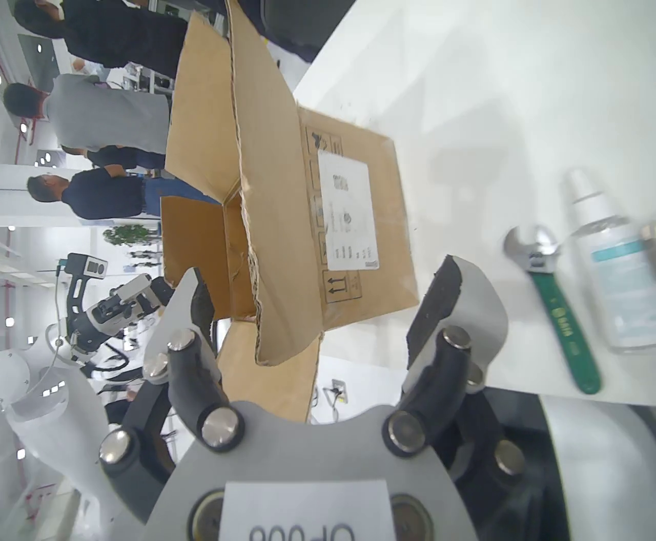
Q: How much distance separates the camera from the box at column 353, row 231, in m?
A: 0.26
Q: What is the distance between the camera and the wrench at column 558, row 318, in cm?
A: 20
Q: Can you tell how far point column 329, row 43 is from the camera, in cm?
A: 45
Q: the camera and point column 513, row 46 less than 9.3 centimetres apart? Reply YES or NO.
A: NO
